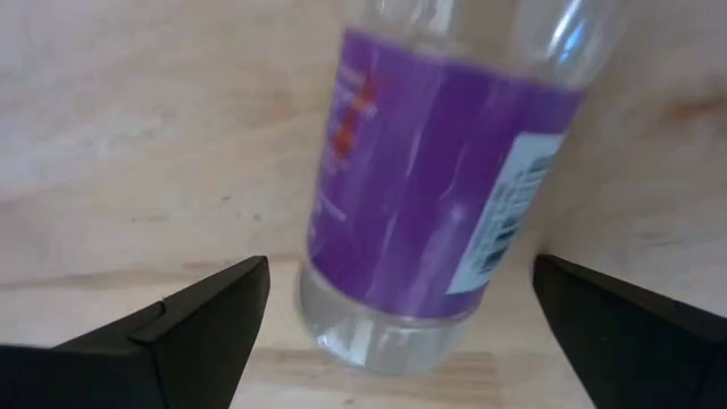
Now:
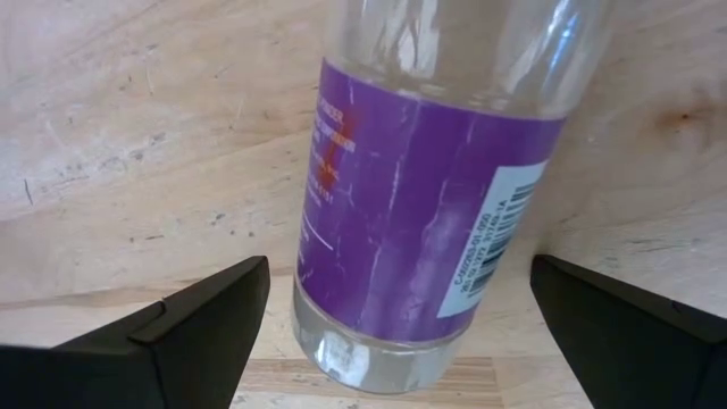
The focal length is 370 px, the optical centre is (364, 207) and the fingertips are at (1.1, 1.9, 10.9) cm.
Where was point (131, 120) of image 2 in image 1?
[143, 98]
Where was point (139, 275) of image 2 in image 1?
[141, 257]
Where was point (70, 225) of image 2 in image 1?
[75, 204]
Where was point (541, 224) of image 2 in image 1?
[546, 219]
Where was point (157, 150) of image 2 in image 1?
[168, 128]
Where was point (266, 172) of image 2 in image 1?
[277, 153]
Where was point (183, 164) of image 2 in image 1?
[193, 143]
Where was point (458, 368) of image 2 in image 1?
[457, 364]
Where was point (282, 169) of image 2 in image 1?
[293, 151]
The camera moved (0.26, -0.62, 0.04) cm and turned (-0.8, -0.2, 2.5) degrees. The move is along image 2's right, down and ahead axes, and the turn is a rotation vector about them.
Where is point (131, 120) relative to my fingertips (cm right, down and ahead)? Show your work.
Match in image 1: (143, 98)
Lens distortion: small
With the camera's turn undone = (143, 98) rotated by (0.8, 0.2, -2.5) degrees = (139, 102)
Parallax in y = 102 − 120 = -18 px
Pixels from centre = 102 − 207 = -105 px
Depth = (focal length × move down − pixels from centre × move ahead) ÷ parallax = (370 × (-0.62) − (-105) × 0.04) ÷ (-18) = (-229.4 − (-4.2)) ÷ (-18) = -225.2 ÷ (-18) = 12.5 cm
Right of the camera = (x − centre x) × depth ÷ focal length = (131 − 364) × 12.5 ÷ 370 = -7.9 cm
Down from the camera = (y − centre y) × depth ÷ focal length = (120 − 207) × 12.5 ÷ 370 = -2.9 cm
From the fingertips = (right, down, depth) − fingertips = (-7.9, -2.9, 12.5) − (1.1, 1.9, 10.9) = (-9.0, -4.8, 1.6) cm
If I closed now, would that point be between the fingertips? no
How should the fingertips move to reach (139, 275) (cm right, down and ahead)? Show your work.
Match in image 1: (141, 257)
Lens distortion: small
With the camera's turn undone = (141, 257) rotated by (0.8, 0.2, -2.5) degrees = (145, 261)
Parallax in y = 261 − 275 = -14 px
Pixels from centre = 261 − 207 = 54 px
Depth = (focal length × move down − pixels from centre × move ahead) ÷ parallax = (370 × (-0.62) − 54 × 0.04) ÷ (-14) = (-229.4 − 2.16) ÷ (-14) = -231.56 ÷ (-14) = 16.5 cm
Right of the camera ≈ -10.2 cm
Down from the camera ≈ 3.1 cm
From the fingertips = (right, down, depth) − fingertips = (-10.2, 3.1, 16.5) − (1.1, 1.9, 10.9) = (-11.3, 1.2, 5.6) cm
If I closed now, would that point be between the fingertips? no
